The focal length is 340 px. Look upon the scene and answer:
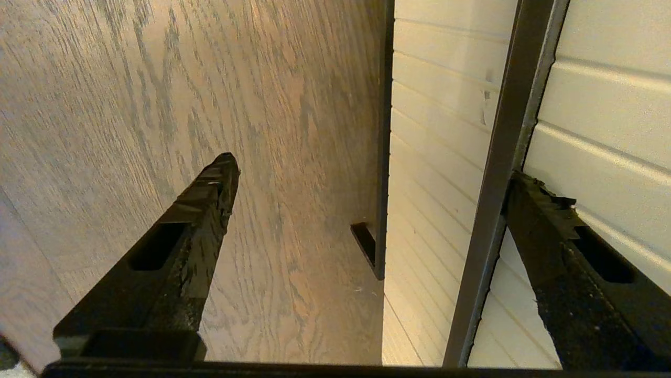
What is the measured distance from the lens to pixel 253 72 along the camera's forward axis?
0.345 metres

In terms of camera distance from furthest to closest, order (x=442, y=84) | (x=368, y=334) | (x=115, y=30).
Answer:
1. (x=368, y=334)
2. (x=115, y=30)
3. (x=442, y=84)

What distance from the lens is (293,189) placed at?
0.424 m

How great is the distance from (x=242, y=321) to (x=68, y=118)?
0.342 m

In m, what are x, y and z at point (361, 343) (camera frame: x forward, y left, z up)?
(0.618, -0.045, -0.282)

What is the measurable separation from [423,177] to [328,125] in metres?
0.187

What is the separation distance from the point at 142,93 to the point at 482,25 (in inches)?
12.07

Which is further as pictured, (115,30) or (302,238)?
(302,238)

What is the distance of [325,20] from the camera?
0.343 meters

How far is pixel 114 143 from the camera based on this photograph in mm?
336

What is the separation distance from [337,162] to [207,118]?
15.9 centimetres

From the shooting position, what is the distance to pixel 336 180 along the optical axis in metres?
0.436

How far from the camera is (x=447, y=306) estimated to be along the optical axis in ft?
0.773

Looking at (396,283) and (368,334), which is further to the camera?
(368,334)

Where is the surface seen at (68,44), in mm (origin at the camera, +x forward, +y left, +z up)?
(289, 232, 126)

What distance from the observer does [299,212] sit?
0.443m

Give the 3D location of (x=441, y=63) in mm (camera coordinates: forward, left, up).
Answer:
(190, -59, 72)

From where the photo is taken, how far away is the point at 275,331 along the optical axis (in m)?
0.535

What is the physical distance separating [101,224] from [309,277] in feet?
0.890

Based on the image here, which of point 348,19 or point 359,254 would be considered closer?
point 348,19

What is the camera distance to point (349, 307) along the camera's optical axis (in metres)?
0.560

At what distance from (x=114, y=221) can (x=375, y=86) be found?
0.333 metres

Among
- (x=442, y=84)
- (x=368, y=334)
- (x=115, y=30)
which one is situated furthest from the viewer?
(x=368, y=334)
